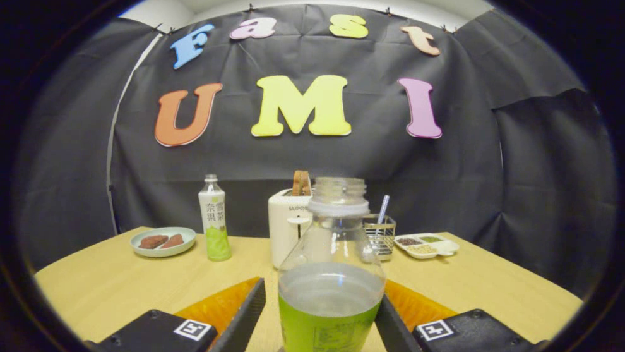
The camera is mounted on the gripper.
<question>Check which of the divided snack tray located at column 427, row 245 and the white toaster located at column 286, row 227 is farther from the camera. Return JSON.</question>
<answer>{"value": "divided snack tray"}</answer>
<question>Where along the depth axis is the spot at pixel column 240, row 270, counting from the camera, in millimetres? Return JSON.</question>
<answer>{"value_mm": 362}</answer>
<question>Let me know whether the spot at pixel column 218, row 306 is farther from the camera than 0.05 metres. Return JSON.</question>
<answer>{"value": true}</answer>
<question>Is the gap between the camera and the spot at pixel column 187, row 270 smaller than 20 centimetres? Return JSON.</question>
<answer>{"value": false}</answer>
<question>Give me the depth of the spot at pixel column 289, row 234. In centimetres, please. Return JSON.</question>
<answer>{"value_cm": 34.3}</answer>
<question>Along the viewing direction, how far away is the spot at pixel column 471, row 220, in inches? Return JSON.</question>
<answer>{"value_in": 24.6}</answer>
